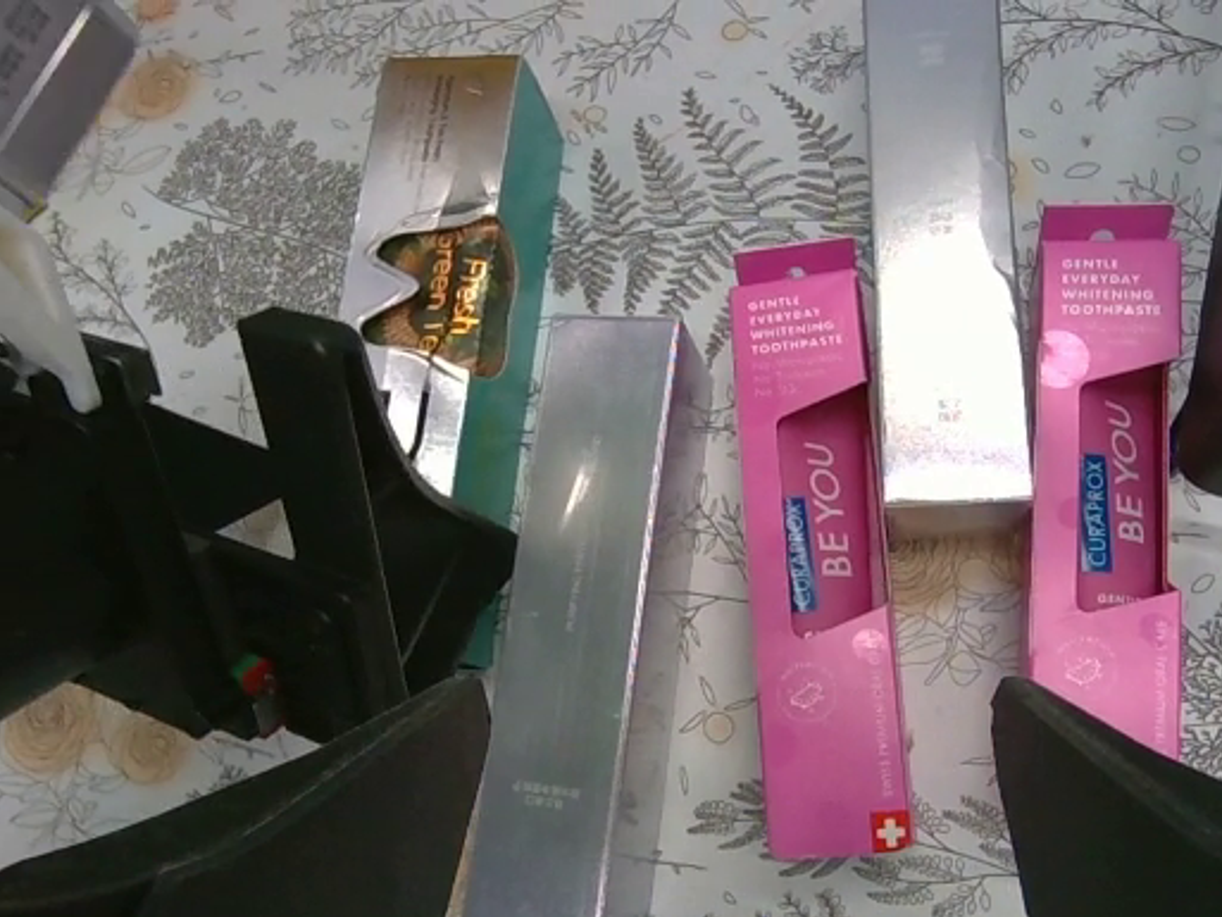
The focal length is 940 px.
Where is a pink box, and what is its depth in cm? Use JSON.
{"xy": [825, 637], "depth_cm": 24.4}
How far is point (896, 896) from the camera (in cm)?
26.1
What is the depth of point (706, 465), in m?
0.292
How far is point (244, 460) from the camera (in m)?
0.285
